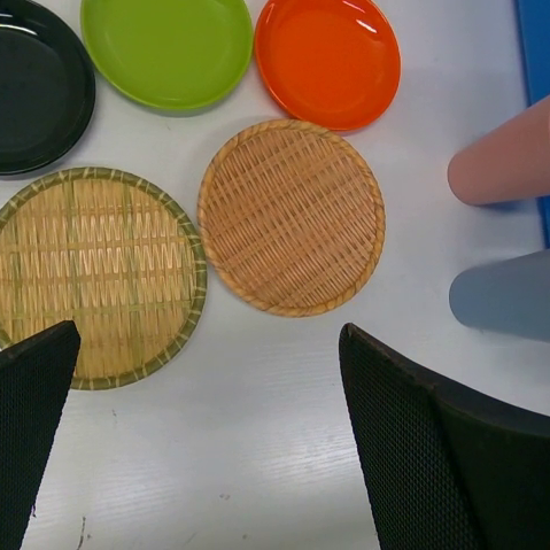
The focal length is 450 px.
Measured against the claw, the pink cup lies right.
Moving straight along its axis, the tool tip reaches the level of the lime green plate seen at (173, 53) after 33 centimeters.
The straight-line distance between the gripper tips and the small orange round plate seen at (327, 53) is 39 centimeters.
